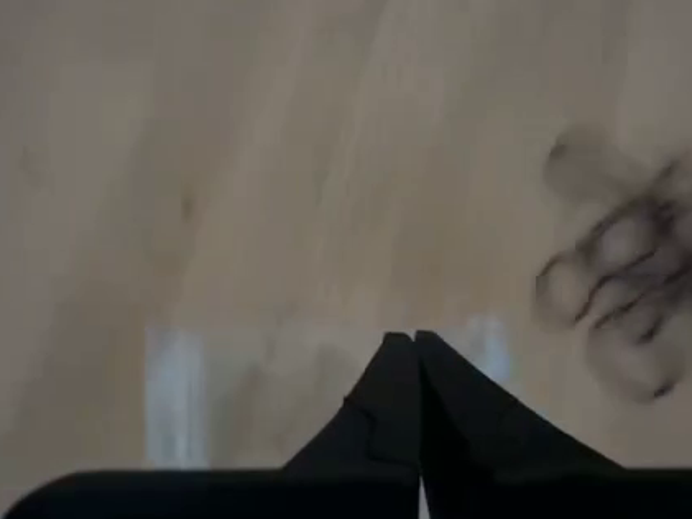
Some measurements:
Work out how far the spot at pixel (x=252, y=189) is from the camera's viewpoint. Roughly 0.240 m
Work out whether the spot at pixel (x=86, y=347) or the spot at pixel (x=500, y=124) is the more distant one. The spot at pixel (x=500, y=124)
Give me the range from the camera to the spot at pixel (x=579, y=173). Roughly 0.256 m
What is the direct line distance between the spot at pixel (x=206, y=82) and the spot at pixel (x=500, y=124)? Roughly 0.142 m
Depth of the spot at pixel (x=658, y=372) from the viewer? Roughly 0.237 m
Camera-to-spot at pixel (x=419, y=163) range? Roughly 0.250 m
